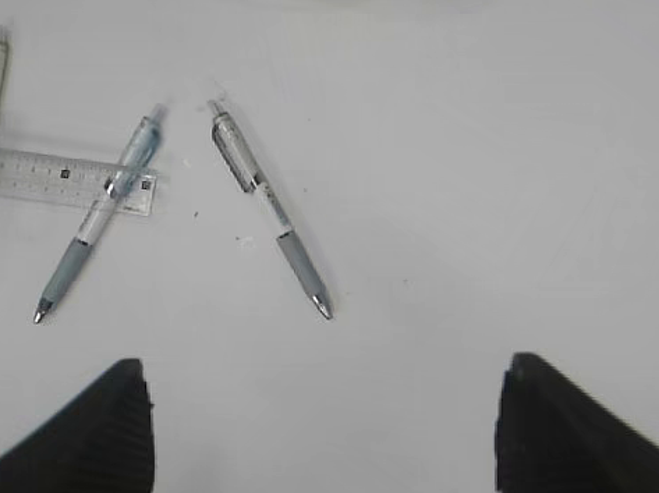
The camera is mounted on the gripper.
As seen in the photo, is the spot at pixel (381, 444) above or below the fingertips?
below
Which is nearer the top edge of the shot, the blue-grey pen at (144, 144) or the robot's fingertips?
the blue-grey pen at (144, 144)
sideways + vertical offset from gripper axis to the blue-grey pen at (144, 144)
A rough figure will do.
left by 101 mm, down by 49 mm
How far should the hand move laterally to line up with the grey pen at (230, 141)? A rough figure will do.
left by 48 mm
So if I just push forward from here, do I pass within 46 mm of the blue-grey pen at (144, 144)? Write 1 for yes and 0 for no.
0
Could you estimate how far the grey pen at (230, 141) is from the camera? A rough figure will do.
408 mm
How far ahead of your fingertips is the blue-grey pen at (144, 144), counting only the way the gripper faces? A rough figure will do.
304 mm
